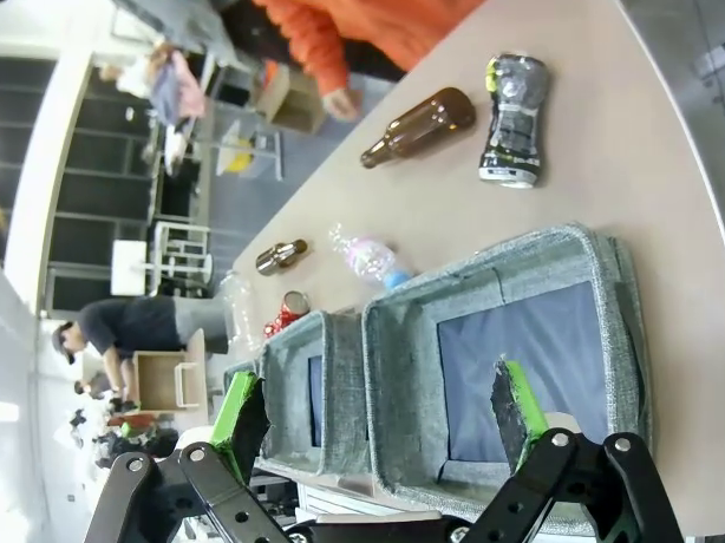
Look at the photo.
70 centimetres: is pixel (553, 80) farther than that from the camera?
nope

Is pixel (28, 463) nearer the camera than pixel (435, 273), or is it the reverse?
pixel (435, 273)

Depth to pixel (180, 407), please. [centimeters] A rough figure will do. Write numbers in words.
two hundred twenty-eight centimetres

